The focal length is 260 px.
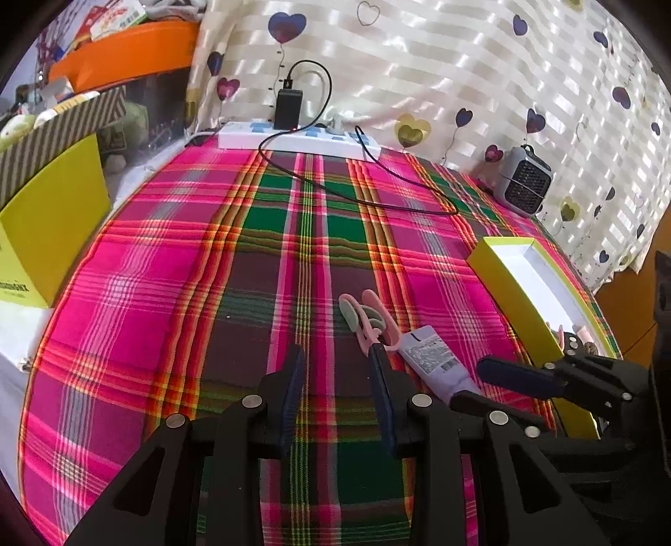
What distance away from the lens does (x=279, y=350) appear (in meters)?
0.147

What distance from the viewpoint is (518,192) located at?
0.390m

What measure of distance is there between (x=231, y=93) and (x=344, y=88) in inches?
8.05

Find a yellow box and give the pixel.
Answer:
[50,219]

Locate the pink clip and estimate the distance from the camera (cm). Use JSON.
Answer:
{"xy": [365, 319], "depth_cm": 15.4}

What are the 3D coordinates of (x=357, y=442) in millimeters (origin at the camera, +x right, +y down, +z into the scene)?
(12, 83, 121)

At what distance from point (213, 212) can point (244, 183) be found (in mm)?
65

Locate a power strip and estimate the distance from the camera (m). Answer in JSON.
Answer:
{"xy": [294, 141], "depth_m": 0.336}

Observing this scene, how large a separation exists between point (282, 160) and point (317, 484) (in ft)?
1.153

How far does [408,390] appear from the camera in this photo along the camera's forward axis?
84 mm

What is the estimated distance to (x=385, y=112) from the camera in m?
0.392

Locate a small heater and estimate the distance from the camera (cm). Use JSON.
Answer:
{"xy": [524, 185], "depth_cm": 37.8}

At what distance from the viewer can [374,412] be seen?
134 millimetres

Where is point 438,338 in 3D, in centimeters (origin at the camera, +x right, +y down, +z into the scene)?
(7.2, 3.6, 16.8)

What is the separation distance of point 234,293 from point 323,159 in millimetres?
262

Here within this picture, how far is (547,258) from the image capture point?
10.50 inches

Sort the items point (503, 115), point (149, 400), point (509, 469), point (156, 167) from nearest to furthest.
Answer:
point (509, 469)
point (149, 400)
point (156, 167)
point (503, 115)

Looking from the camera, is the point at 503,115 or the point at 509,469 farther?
the point at 503,115

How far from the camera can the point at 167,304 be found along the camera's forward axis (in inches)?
5.79

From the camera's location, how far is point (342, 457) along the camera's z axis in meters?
0.114

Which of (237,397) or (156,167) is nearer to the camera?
(237,397)
